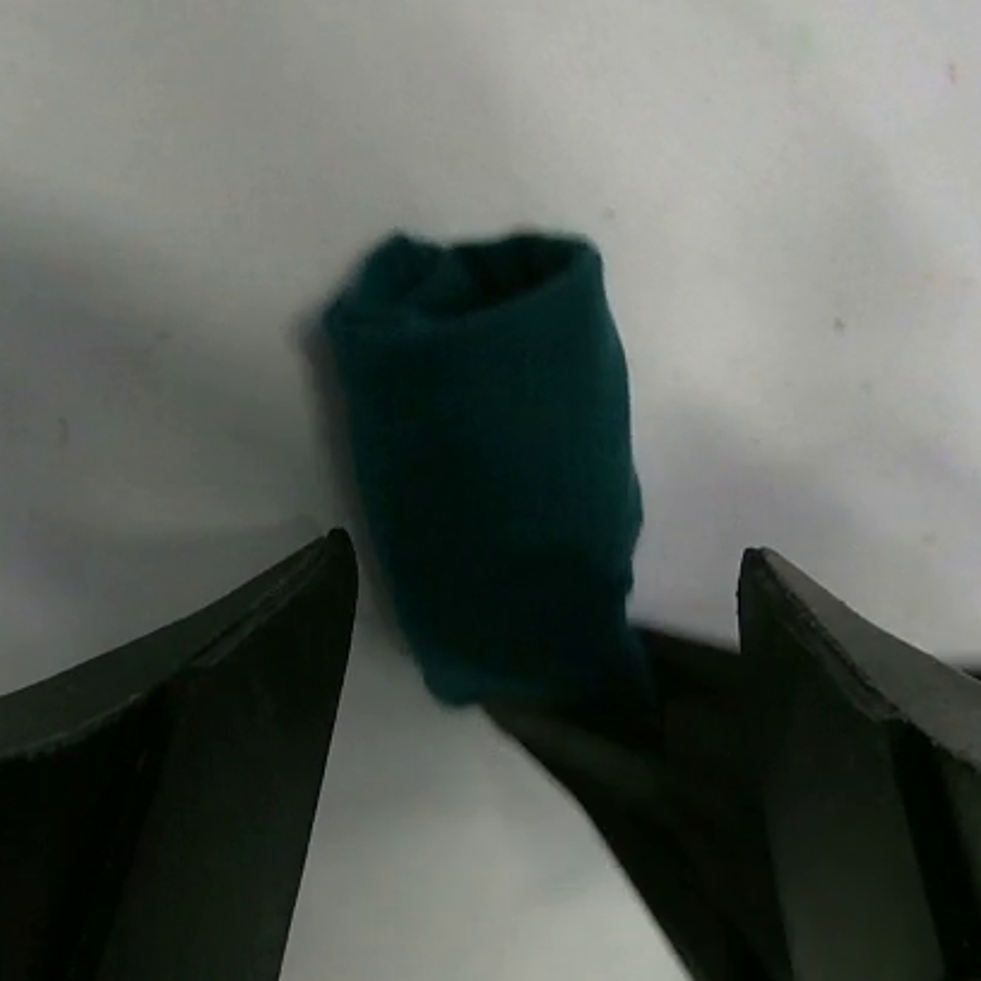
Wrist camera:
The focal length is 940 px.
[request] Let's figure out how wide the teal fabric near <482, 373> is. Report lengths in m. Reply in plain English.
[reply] Approximately 0.047 meters.
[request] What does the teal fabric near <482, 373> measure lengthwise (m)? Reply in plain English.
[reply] Around 0.083 meters long.
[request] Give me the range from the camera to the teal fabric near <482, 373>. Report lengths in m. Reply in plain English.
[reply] 0.147 meters.
